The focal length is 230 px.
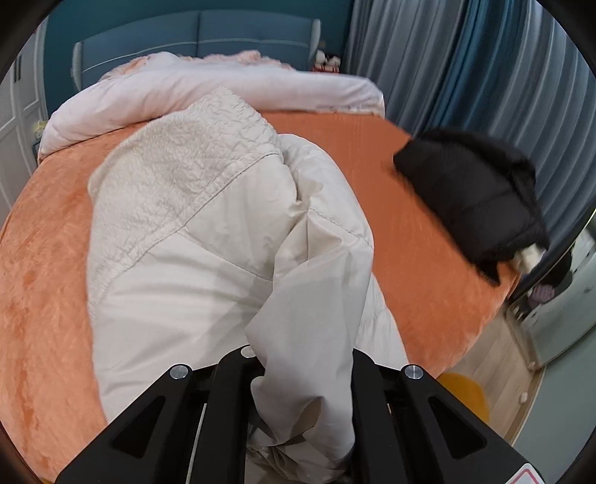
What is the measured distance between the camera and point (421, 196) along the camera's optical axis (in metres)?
0.518

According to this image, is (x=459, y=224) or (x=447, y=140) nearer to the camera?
(x=459, y=224)

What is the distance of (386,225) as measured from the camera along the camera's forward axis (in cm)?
42.2

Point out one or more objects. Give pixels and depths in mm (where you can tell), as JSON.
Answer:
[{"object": "blue headboard", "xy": [197, 41]}, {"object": "pink duvet", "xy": [209, 89]}, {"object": "black puffer jacket", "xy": [477, 197], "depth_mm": 390}, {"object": "large cream padded jacket", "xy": [194, 223]}, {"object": "orange bed", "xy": [48, 268]}]

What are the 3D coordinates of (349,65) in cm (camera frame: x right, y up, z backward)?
(45.3, 170.0, -157.8)

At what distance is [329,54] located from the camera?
151.3cm

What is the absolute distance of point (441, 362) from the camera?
0.827ft

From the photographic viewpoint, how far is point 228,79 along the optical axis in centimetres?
65.4

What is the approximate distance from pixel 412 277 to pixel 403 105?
1.537 meters

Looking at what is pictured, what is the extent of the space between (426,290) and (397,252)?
0.278 feet

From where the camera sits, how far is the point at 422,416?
1.74 inches

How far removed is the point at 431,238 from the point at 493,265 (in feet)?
0.601

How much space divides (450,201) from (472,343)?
30.8 centimetres

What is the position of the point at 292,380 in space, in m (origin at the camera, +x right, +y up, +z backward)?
(-0.002, -0.039, -0.061)

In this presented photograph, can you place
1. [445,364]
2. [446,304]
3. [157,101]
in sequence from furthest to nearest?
[157,101] → [446,304] → [445,364]

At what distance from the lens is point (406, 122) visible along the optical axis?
4.328ft

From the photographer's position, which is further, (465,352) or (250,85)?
(250,85)

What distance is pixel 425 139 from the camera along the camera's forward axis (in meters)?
0.525
